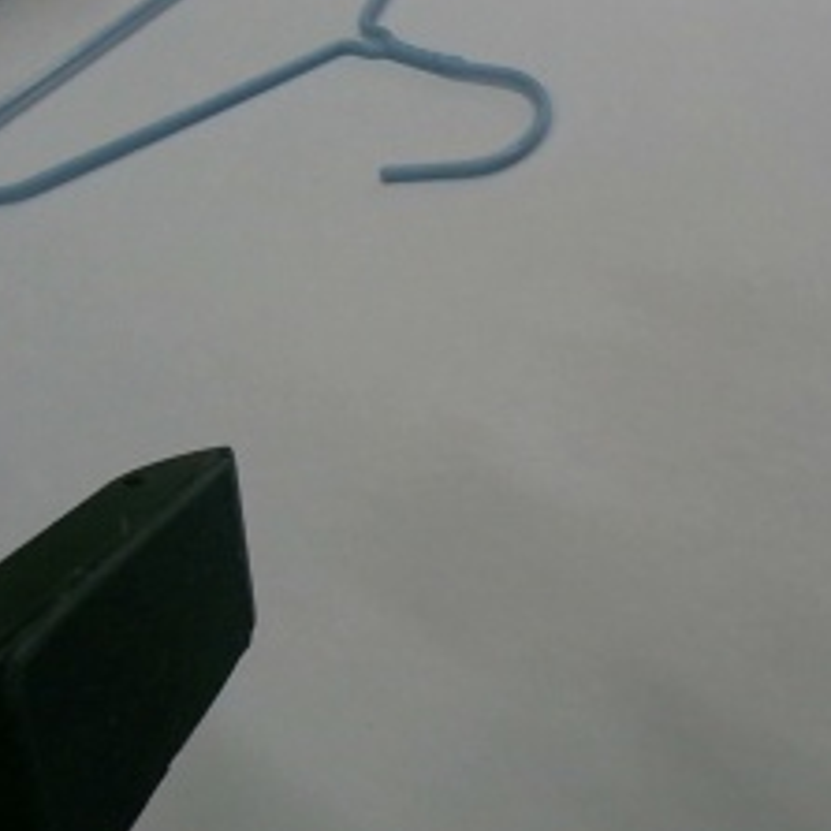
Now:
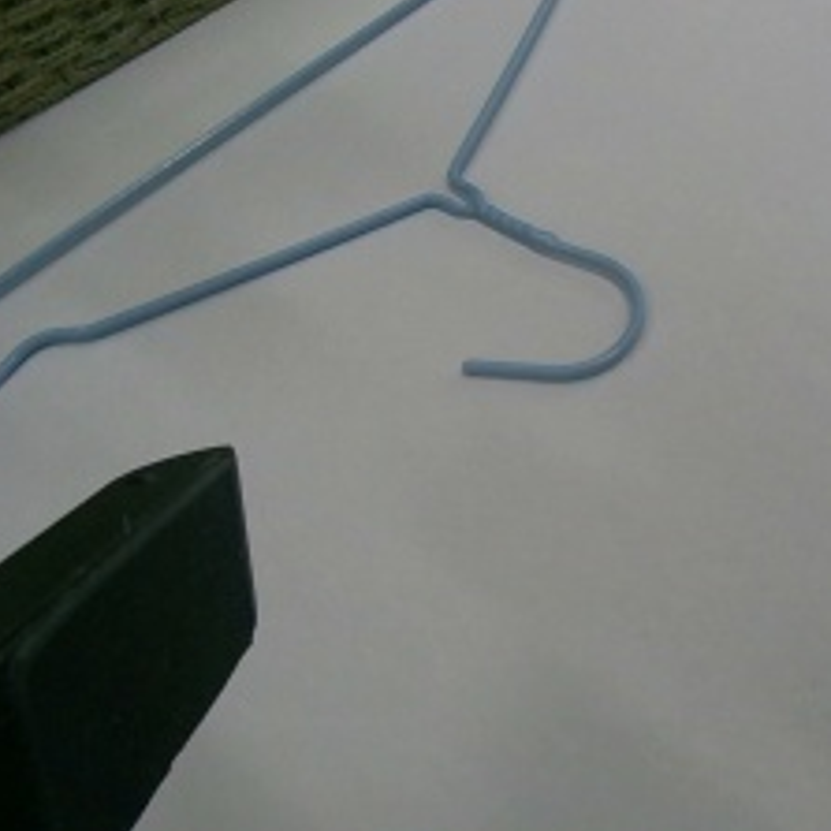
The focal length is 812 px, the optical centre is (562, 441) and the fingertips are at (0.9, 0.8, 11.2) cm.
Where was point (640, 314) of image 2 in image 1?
[546, 114]
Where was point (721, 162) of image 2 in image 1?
out of view
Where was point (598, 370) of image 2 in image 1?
[503, 164]
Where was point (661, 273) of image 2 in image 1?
[564, 79]
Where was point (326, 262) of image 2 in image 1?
[248, 110]
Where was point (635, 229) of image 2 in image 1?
[538, 46]
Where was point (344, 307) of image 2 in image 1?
[267, 144]
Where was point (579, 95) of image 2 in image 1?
out of view
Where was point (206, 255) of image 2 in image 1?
[131, 114]
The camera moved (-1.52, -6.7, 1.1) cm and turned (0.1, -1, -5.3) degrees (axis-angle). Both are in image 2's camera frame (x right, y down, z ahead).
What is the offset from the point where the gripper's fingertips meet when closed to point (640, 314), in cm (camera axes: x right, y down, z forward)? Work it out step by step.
Match in image 1: (546, 114)
Lens distortion: small
With the camera's turn undone = (546, 114) rotated by (-0.1, 1, 5.3) degrees = (590, 116)
Shift in y = 116 − 314 = -198 px
Pixels from centre = 116 − 441 = -325 px
Depth = (focal length × move down − pixels from centre × move ahead) ÷ shift = (812 × (-6.7) − (-325) × 1.1) ÷ (-198) = (-5440.4 − (-357.5)) ÷ (-198) = -5082.9 ÷ (-198) = 25.7 cm
Right of the camera = (x − centre x) × depth ÷ focal length = (640 − 562) × 25.7 ÷ 812 = 2.5 cm
Down from the camera = (y − centre y) × depth ÷ focal length = (314 − 441) × 25.7 ÷ 812 = -4.0 cm
From the fingertips = (right, down, depth) − fingertips = (2.5, -4.0, 25.7) − (0.9, 0.8, 11.2) = (1.6, -4.8, 14.5) cm
Between the fingers? no
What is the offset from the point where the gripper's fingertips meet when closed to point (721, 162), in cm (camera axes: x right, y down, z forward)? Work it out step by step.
Match in image 1: out of view, so can't triangulate
Depth ≈ 28.7 cm
Right of the camera = (x − centre x) × depth ÷ focal length = (721 − 562) × 28.7 ÷ 812 = 5.6 cm
Down from the camera = (y − centre y) × depth ÷ focal length = (162 − 441) × 28.7 ÷ 812 = -9.9 cm
From the fingertips = (right, down, depth) − fingertips = (5.6, -9.9, 28.7) − (0.9, 0.8, 11.2) = (4.7, -10.7, 17.5) cm
Between the fingers? no
